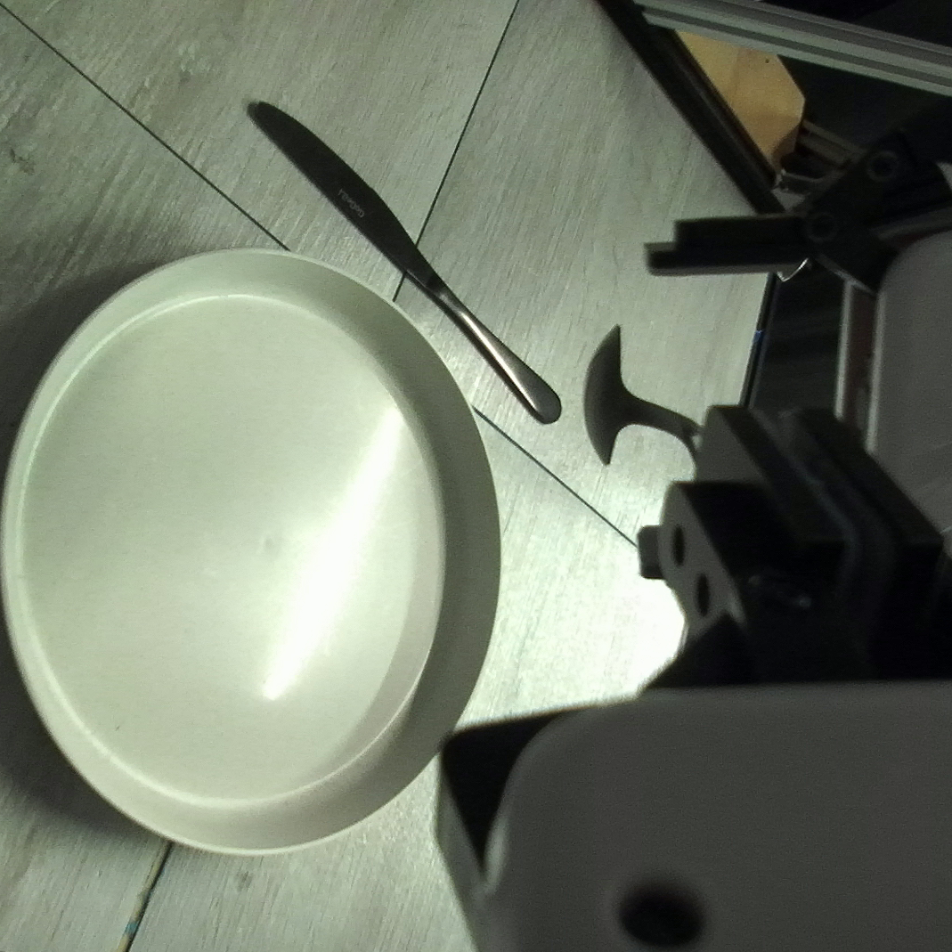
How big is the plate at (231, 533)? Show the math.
Actual span ~ 25.6 cm
Edge pixels: (250, 248), (250, 854)
Span in pixels = 854 - 248 = 606 px
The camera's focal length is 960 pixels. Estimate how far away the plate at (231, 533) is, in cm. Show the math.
Depth = focal length * actual span / span in pixels = 960 * 25.6 / 606 = 40.6 cm
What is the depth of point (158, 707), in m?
0.391
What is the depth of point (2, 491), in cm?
36.2
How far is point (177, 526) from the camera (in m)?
0.406
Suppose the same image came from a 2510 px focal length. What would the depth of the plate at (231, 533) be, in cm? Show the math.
Depth = focal length * actual span / span in pixels = 2510 * 25.6 / 606 = 106.0 cm
